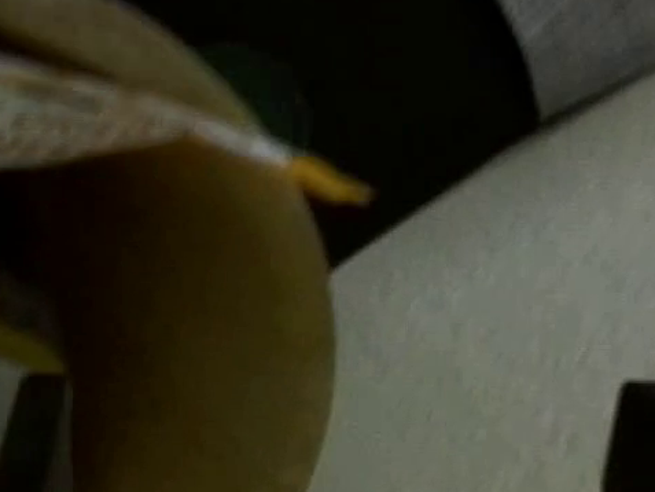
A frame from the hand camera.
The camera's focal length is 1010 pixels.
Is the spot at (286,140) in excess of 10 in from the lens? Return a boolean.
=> True
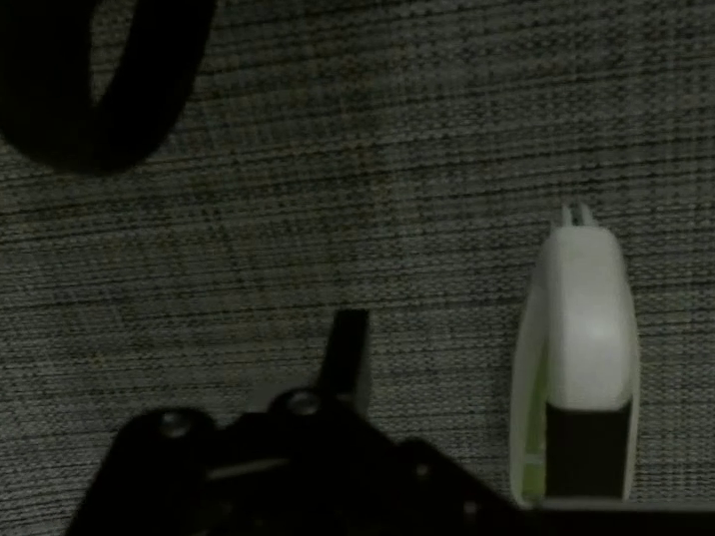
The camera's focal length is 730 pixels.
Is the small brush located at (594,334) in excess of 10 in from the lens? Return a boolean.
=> False
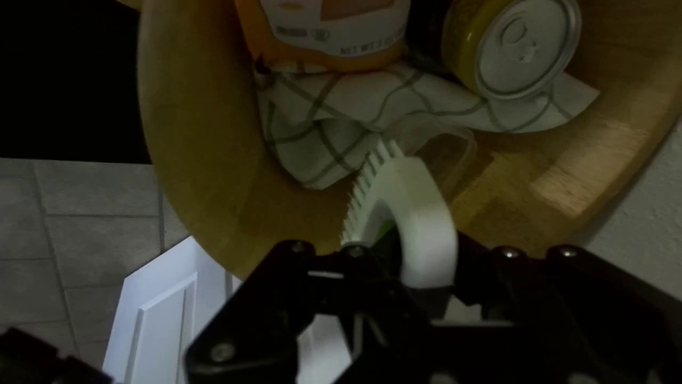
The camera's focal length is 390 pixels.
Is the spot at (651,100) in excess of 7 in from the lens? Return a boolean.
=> True
